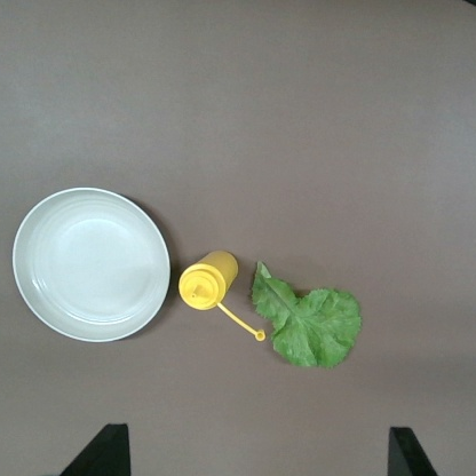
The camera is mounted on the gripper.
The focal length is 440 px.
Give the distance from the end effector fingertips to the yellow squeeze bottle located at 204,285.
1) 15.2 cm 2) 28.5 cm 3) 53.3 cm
2
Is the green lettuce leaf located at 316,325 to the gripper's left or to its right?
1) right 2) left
1
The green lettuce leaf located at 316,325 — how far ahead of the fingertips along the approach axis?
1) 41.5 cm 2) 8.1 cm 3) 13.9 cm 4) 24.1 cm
1
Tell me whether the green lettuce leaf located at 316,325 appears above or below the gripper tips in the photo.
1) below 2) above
2
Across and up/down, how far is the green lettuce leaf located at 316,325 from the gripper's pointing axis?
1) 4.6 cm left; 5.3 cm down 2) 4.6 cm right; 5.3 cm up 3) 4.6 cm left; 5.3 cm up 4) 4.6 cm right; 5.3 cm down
4
